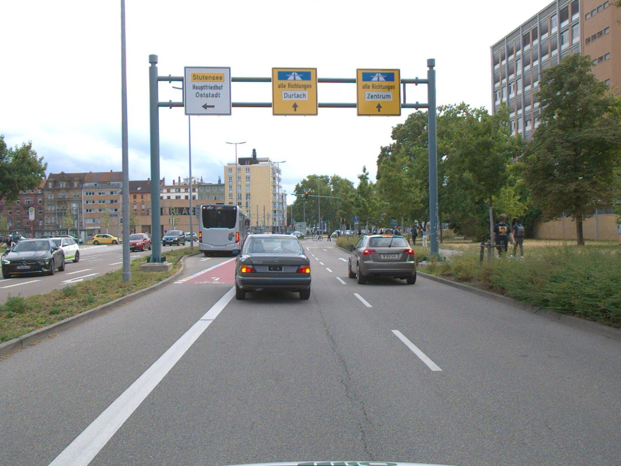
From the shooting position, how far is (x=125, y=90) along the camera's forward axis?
18217mm

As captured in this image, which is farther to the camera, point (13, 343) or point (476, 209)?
point (476, 209)

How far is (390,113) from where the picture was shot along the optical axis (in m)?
24.3

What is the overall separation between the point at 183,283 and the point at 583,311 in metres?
11.5

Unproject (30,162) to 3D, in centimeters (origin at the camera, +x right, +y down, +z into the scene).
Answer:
(-2672, -644, 5995)

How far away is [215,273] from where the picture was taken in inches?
921

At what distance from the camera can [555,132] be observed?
36537mm

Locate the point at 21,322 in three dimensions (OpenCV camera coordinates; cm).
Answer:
(-456, 134, 993)

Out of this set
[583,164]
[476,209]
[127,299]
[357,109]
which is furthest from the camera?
[476,209]

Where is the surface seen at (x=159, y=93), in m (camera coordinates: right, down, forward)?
(-5.66, -4.97, 23.45)

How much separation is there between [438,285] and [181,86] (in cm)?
1204

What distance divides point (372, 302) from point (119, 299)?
5.27m

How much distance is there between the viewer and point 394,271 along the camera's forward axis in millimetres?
17922

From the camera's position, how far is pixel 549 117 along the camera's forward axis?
1570 inches

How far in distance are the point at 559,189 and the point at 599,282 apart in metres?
30.0

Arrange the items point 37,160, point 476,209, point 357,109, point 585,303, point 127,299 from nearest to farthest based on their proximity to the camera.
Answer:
1. point 585,303
2. point 127,299
3. point 357,109
4. point 476,209
5. point 37,160

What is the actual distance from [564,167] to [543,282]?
27.5m

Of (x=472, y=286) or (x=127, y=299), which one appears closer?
(x=127, y=299)

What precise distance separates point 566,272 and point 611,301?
196 cm

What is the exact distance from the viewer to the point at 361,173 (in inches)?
1772

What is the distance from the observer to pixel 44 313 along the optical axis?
1061 cm

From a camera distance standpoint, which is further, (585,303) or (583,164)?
(583,164)

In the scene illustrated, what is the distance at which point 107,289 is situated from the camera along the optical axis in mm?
15273
